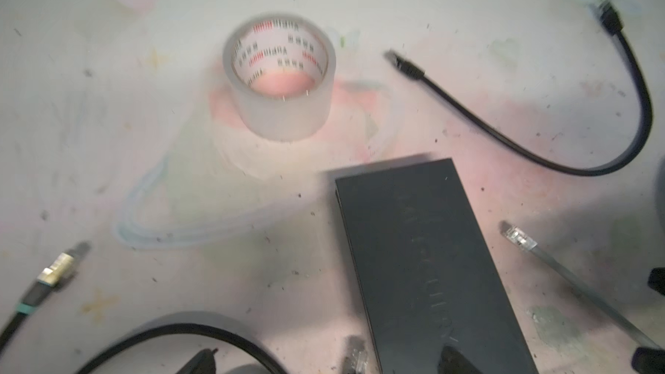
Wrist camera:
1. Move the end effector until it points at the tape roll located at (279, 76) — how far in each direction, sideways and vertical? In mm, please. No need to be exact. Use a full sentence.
The lateral and vertical move bringing the gripper in line with the tape roll located at (279, 76) is 45 mm to the left and 91 mm up.
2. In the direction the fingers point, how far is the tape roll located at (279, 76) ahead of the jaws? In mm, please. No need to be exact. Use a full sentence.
Only counting the approach direction, the tape roll located at (279, 76) is forward of the fingertip plane by 231 mm.
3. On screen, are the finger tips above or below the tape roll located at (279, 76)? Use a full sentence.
In the photo, the finger tips are below the tape roll located at (279, 76).
